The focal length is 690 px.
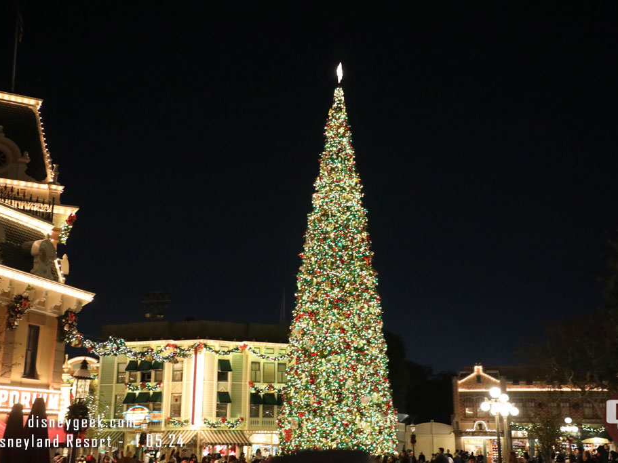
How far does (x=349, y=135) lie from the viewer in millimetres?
27895

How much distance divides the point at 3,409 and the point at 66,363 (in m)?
32.1

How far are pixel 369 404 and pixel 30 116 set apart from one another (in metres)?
16.5

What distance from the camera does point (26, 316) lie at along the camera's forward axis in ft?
71.1

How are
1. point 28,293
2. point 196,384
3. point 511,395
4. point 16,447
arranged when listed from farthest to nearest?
point 511,395 > point 196,384 > point 28,293 > point 16,447

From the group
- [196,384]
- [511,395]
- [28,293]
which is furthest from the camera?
[511,395]

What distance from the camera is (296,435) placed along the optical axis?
25155mm

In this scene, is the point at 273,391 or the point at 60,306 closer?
the point at 60,306

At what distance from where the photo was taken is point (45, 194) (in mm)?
24885

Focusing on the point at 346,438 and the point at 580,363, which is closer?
the point at 346,438

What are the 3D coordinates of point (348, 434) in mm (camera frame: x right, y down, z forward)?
(1396, 7212, 24305)

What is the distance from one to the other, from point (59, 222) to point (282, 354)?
86.7 ft

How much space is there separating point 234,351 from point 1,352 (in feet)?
89.4

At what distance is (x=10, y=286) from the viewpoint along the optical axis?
2065 cm

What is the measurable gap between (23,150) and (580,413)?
1940 inches

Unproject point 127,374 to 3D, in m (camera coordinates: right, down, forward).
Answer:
(-12.84, 10.11, 48.77)

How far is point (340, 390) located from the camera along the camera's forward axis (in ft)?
81.8

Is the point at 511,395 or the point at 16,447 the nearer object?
the point at 16,447

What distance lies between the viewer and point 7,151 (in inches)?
963

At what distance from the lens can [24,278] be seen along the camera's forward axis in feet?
68.4

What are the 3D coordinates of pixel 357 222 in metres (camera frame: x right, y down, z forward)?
(1.87, -0.34, 26.58)

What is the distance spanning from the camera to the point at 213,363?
155 ft

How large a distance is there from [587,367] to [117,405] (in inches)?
1283
